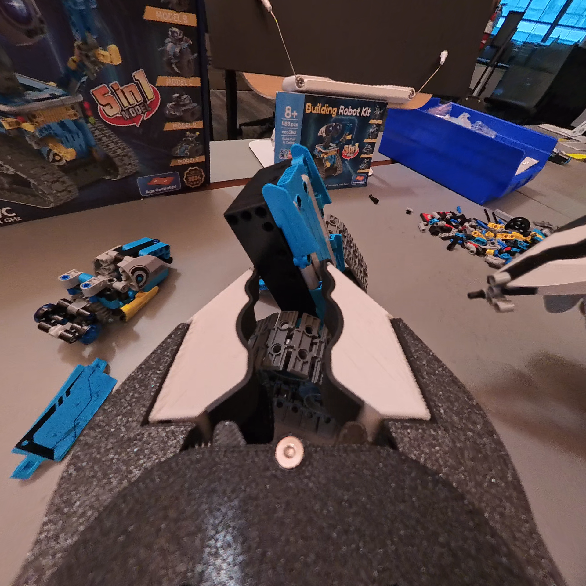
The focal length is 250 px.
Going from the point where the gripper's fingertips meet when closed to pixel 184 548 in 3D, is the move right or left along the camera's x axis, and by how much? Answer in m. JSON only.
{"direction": "left", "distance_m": 0.017}

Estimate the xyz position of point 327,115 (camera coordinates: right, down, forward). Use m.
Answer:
(0.049, -0.253, 0.350)

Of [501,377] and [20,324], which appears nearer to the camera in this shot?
[20,324]

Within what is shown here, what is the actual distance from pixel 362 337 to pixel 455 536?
0.052m

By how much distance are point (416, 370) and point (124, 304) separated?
0.226 m

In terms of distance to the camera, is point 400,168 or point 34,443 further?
point 400,168

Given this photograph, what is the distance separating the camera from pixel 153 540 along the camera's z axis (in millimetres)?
40

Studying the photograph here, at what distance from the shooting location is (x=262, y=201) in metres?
0.111

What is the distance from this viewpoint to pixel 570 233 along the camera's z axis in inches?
6.44

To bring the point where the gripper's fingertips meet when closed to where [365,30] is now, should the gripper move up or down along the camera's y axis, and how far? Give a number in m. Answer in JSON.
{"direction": "up", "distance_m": 0.335}

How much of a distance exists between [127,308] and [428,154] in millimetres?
600

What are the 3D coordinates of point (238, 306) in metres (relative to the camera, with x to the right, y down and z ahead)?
(-0.022, 0.006, 0.101)

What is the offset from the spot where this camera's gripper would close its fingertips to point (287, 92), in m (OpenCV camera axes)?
(-0.007, -0.251, 0.172)

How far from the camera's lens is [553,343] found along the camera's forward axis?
0.884ft

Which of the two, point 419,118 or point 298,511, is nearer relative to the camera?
point 298,511

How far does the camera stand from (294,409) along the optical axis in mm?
163

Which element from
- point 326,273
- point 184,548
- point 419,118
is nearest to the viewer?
point 184,548

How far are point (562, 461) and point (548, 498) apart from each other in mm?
37

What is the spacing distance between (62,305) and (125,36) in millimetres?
239

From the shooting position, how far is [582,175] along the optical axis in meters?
0.728

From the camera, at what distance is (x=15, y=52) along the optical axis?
0.618 feet

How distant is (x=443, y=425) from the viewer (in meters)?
0.060

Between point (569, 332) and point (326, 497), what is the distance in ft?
1.291

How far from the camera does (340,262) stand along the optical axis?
0.190 meters

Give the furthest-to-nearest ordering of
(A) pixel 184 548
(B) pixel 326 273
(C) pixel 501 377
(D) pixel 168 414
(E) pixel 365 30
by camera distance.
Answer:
(E) pixel 365 30 > (C) pixel 501 377 > (B) pixel 326 273 > (D) pixel 168 414 > (A) pixel 184 548

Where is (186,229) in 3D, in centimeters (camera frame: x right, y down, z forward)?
(-13.2, -7.8, 30.4)

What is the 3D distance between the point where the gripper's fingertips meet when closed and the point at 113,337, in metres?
0.164
